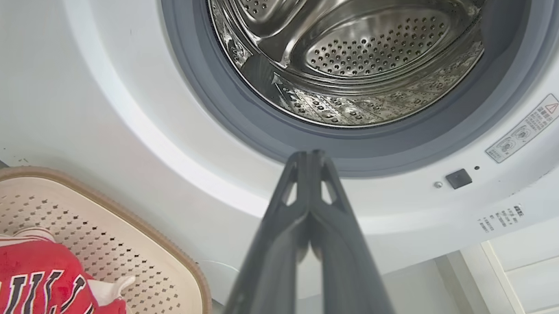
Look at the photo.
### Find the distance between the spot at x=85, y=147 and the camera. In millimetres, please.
Approximately 415 mm

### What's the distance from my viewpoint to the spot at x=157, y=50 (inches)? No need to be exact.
Approximately 13 in

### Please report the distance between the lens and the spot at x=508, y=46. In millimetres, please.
Approximately 278 mm

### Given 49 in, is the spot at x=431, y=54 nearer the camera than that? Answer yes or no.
Yes

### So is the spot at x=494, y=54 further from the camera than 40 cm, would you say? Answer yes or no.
No

